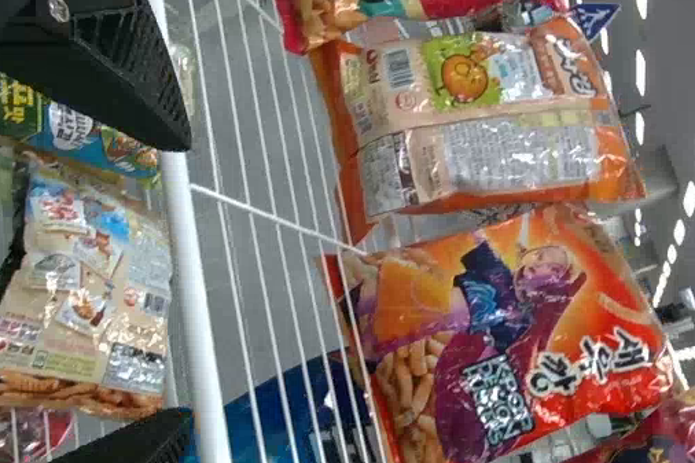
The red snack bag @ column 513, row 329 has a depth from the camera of 35.4 centimetres.
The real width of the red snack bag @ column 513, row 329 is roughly 19.7 centimetres.
